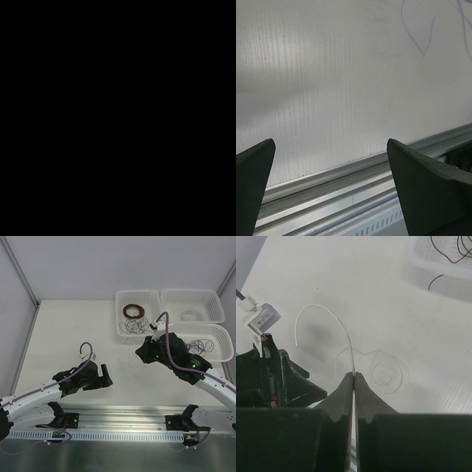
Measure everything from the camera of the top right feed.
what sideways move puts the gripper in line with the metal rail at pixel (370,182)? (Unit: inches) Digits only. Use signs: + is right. +2.4
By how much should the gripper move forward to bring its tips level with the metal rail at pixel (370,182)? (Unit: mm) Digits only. 33
